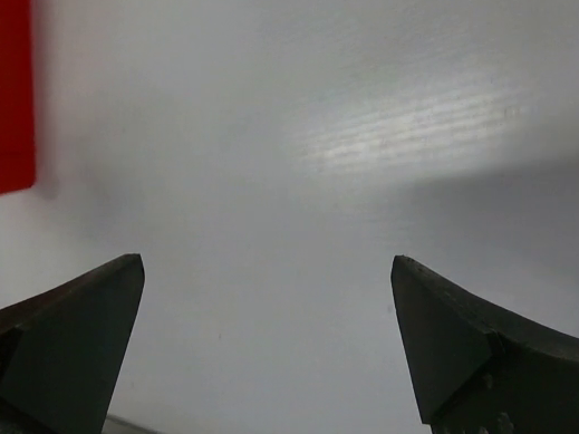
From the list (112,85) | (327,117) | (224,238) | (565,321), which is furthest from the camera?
(112,85)

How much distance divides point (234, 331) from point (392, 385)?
120 millimetres

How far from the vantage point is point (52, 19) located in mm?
369

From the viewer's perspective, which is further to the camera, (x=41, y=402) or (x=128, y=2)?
(x=128, y=2)

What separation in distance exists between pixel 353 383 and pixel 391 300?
0.209ft

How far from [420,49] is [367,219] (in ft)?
0.283

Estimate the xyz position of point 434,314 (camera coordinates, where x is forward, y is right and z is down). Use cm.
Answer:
(10.9, 3.6, 2.4)

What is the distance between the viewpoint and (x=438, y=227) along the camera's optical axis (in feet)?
0.689

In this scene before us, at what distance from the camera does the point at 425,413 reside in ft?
0.380

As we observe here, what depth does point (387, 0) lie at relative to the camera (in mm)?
199

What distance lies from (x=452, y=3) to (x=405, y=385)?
0.192m

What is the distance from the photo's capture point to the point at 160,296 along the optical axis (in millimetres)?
364

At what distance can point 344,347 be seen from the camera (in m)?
0.261

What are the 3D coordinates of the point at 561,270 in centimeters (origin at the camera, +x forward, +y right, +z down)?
(18.3, 11.3, 2.2)

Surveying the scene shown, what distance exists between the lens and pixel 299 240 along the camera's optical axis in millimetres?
263

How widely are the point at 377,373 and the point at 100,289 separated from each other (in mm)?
181

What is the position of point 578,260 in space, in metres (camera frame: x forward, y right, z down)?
(0.178, 0.117, 0.018)

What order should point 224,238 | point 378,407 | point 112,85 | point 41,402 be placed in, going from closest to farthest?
point 41,402 < point 378,407 < point 224,238 < point 112,85

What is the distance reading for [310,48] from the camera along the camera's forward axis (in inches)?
9.01

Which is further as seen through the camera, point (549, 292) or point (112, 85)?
point (112, 85)

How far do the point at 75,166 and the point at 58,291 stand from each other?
33.4 centimetres

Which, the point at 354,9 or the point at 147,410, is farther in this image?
the point at 147,410

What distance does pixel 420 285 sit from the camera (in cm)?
12.0
